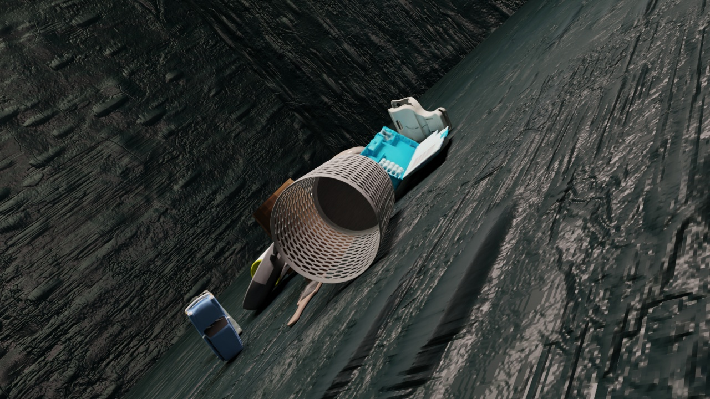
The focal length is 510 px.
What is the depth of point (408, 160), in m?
0.967
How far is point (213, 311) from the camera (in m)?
1.131
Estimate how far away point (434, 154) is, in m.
1.026
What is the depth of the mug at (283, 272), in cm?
136.7
